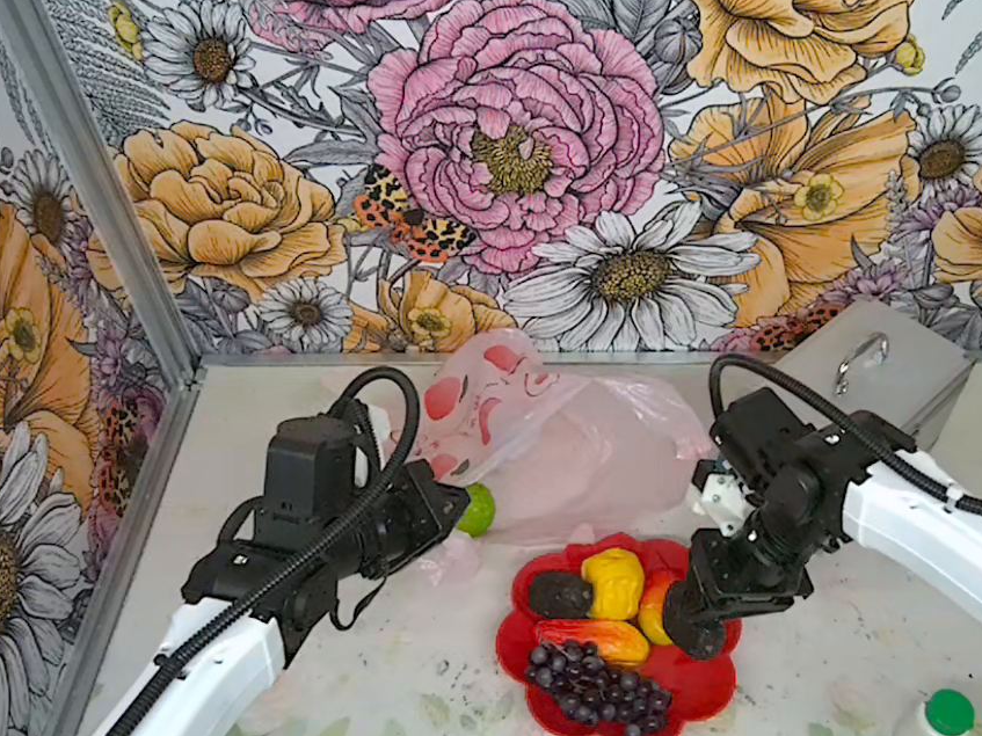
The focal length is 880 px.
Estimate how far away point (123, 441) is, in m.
1.133
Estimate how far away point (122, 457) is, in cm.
113.0
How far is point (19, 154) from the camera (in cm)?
92.1
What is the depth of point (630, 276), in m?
1.186
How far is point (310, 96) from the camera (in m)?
0.995
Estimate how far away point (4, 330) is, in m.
0.888
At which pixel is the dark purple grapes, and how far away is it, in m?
(587, 686), 0.876 m
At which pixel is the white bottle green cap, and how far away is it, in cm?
(935, 729), 80.4 cm
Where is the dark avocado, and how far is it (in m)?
(558, 596), 0.909 m
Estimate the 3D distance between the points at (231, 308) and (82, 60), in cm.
36.2
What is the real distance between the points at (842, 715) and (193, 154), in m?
0.969
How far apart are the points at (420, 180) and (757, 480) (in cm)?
59.9
